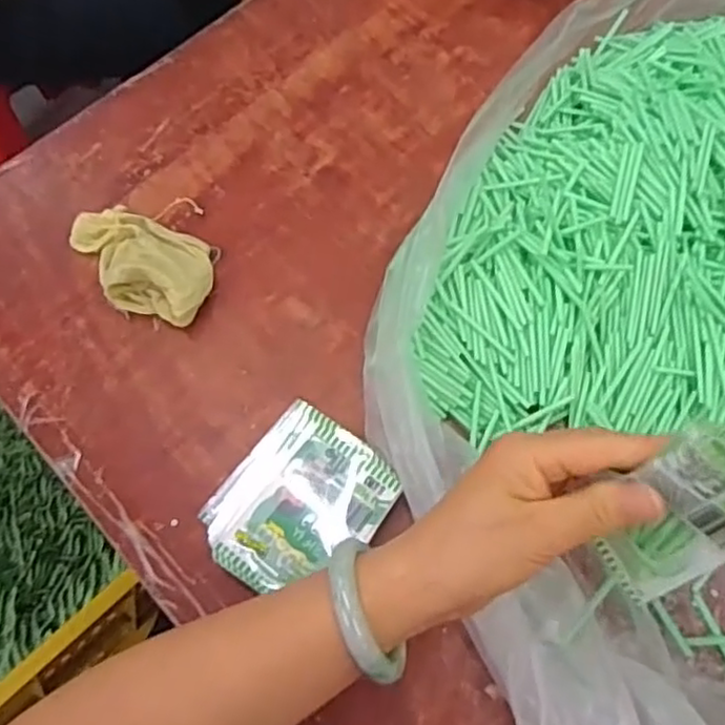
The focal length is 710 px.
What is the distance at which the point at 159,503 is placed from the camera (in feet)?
1.503

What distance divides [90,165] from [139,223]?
0.073 m

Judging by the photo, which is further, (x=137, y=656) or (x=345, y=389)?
(x=345, y=389)

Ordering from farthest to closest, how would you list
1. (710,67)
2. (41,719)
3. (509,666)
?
(710,67)
(509,666)
(41,719)

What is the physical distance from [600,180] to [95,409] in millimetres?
374

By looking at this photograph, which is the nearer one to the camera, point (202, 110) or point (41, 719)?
point (41, 719)

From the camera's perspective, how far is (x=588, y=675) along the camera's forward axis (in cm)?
38.0

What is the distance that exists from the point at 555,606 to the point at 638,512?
112 millimetres

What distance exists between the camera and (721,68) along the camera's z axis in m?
0.525

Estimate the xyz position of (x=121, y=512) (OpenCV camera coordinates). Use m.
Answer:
(-0.154, 0.095, 0.455)

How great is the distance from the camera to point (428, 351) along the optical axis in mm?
472

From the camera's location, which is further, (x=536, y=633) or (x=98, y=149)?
(x=98, y=149)

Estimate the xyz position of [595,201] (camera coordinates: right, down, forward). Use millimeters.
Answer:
(155, -107, 475)

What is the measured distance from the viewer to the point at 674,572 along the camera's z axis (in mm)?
332

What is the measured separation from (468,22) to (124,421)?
427 mm

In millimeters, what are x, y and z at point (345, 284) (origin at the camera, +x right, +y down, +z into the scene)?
(-12, -56, 509)

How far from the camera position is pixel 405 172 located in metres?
0.544

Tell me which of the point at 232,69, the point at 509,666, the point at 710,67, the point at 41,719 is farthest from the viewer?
the point at 232,69

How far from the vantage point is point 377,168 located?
545mm

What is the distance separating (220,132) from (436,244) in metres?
0.218

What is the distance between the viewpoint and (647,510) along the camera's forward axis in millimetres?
308

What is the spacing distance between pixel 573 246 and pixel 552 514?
0.704 feet

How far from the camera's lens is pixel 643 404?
0.458 m
